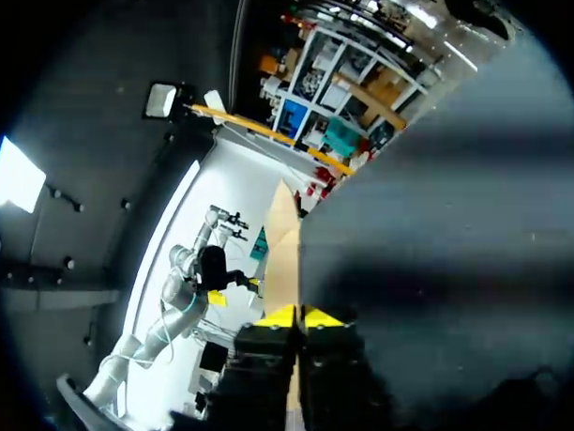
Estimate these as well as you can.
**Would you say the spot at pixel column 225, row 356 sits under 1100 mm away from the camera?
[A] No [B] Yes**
A

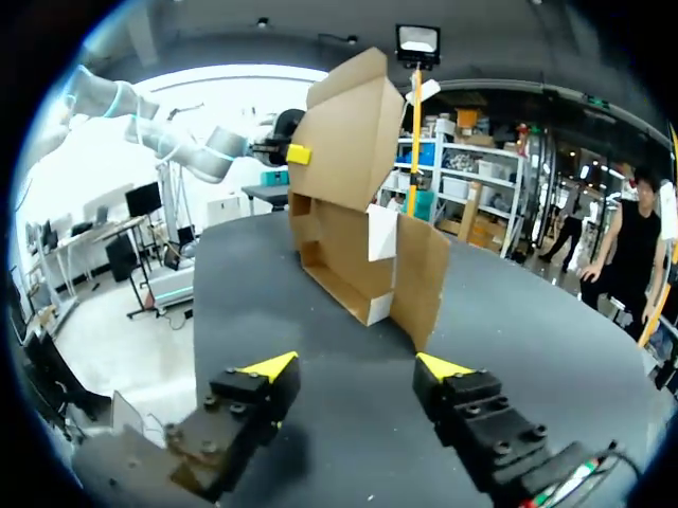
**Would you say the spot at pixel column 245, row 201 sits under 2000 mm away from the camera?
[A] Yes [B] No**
B

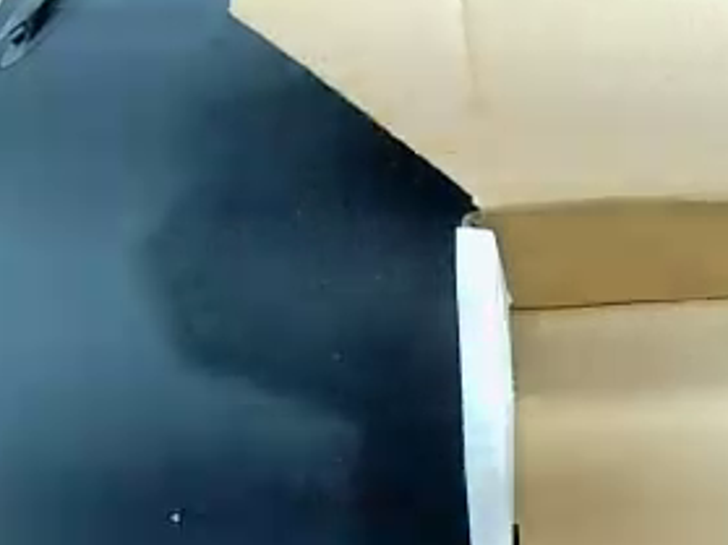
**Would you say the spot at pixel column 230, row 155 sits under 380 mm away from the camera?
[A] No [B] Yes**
B

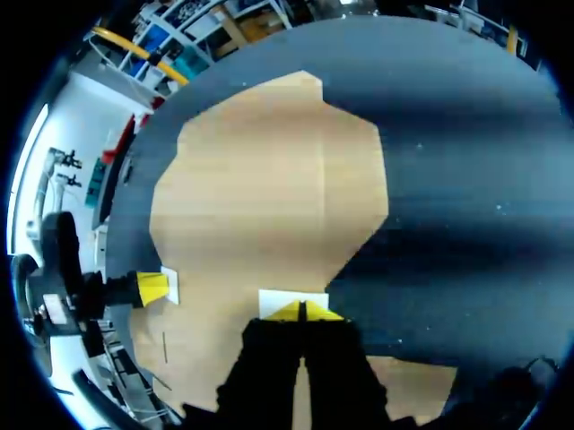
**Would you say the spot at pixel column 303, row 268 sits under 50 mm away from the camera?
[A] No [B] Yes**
A

